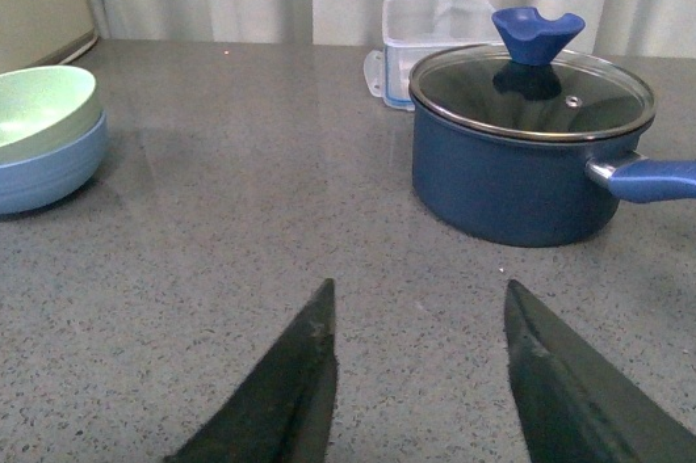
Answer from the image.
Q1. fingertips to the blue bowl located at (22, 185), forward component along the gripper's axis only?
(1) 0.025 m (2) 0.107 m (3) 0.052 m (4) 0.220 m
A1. 4

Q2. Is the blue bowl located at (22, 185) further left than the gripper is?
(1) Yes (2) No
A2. 1

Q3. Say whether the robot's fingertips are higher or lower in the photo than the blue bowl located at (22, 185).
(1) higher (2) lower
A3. 2

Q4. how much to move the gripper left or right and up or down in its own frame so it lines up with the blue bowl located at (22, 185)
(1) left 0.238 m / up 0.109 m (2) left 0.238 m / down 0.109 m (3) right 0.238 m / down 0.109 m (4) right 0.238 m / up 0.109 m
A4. 2

